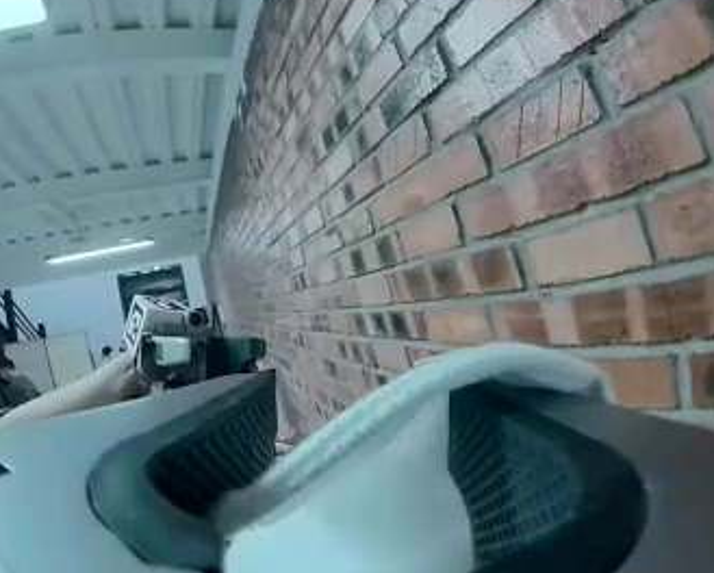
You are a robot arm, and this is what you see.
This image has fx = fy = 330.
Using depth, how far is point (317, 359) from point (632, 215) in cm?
85.4
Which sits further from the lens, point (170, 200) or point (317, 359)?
point (170, 200)
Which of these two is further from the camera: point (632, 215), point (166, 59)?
point (166, 59)
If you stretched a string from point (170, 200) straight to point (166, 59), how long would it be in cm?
224.4
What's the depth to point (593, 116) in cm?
20.0
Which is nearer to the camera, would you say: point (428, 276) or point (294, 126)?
point (428, 276)
